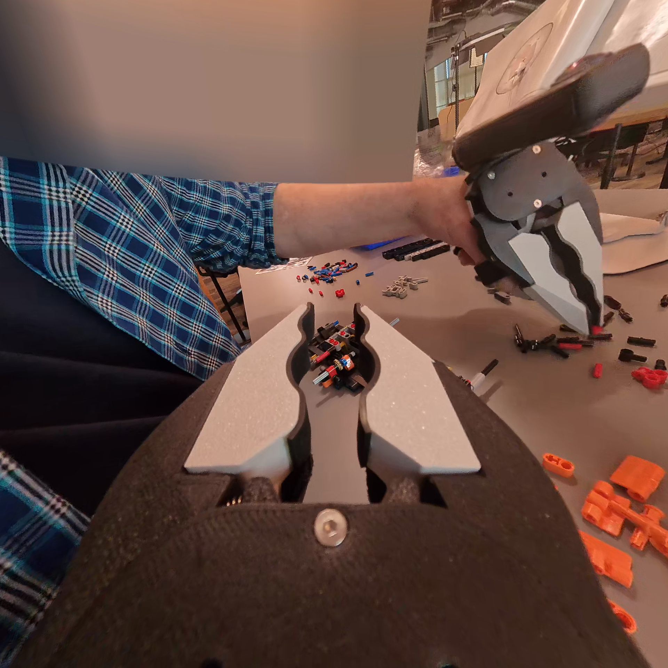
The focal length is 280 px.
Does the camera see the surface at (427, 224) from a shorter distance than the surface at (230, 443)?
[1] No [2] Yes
[1]
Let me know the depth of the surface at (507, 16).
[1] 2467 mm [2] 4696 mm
[2]
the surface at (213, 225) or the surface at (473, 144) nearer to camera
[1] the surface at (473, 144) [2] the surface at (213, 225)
[1]
